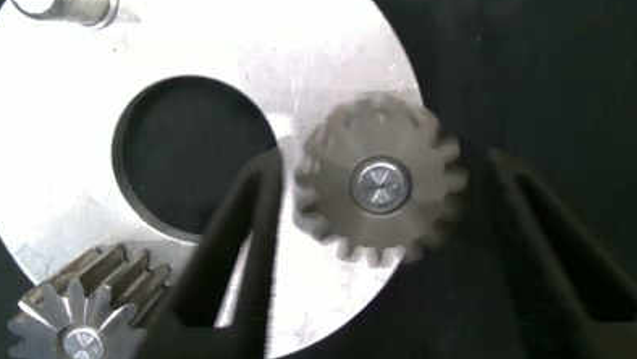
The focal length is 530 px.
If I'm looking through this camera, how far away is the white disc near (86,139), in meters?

I'd estimate 0.159 meters.

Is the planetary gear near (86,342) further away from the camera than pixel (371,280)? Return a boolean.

False

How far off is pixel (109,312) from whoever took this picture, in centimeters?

About 14.1 centimeters from the camera.

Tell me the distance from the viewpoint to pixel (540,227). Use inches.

Somewhere near 3.8 inches.

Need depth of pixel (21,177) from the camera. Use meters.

Somewhere near 0.163 meters.

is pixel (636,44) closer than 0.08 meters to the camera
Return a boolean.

False

